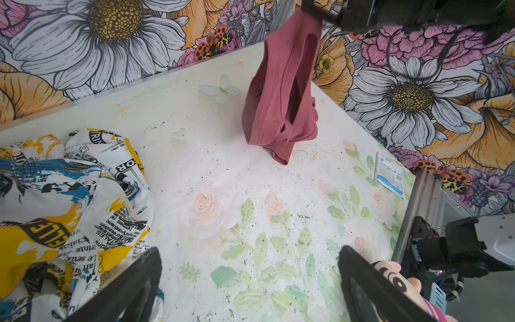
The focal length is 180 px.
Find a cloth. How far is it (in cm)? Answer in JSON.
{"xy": [279, 117], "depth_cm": 31.3}
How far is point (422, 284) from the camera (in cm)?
41.6
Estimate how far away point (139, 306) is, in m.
0.080
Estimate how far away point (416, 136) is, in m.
0.607
